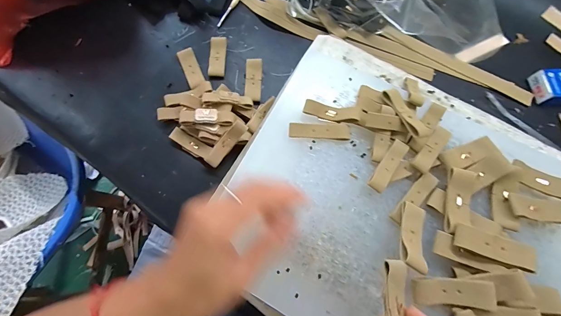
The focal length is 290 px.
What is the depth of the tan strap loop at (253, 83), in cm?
38.0
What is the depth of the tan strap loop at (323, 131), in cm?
30.5
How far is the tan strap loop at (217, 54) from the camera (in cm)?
39.1
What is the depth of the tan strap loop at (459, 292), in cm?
24.3
